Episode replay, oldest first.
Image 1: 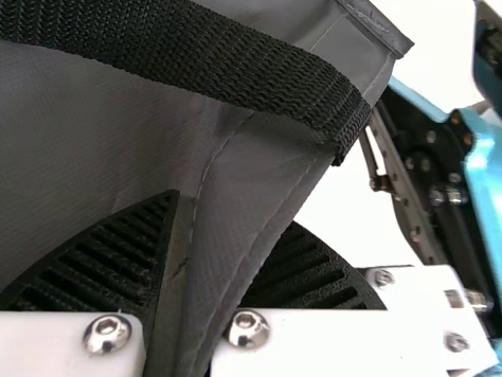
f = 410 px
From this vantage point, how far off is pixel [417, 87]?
61.2 centimeters
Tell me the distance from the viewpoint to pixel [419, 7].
66.5 centimeters
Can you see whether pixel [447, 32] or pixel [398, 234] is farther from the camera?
pixel [447, 32]
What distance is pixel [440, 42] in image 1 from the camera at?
68.7 centimeters
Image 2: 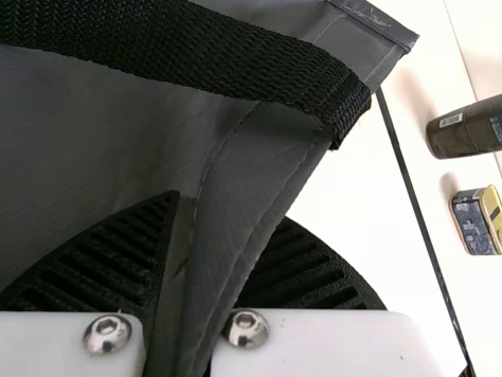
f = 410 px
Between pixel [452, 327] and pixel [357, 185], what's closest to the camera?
pixel [357, 185]
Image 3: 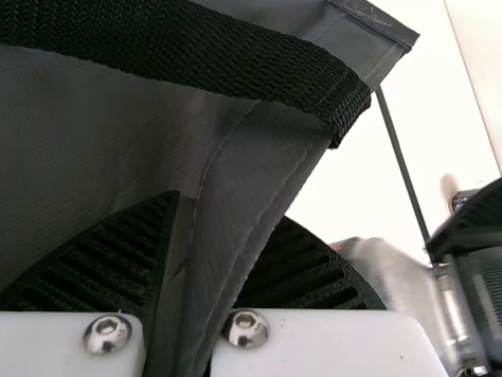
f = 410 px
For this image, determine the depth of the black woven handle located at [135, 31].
12.7 centimeters
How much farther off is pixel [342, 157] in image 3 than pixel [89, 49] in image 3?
34.7 centimeters
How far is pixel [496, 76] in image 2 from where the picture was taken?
70.9 centimeters
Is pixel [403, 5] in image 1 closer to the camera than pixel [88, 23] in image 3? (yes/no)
no
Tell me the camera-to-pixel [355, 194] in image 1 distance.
47.5 centimeters
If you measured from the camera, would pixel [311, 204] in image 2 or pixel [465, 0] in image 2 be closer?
pixel [311, 204] in image 2
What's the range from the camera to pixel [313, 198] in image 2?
43.1 centimeters
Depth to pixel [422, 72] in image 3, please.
63.2 centimeters
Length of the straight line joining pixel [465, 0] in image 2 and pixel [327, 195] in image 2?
51.6 centimeters
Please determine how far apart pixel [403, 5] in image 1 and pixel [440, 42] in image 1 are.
10.2 centimeters
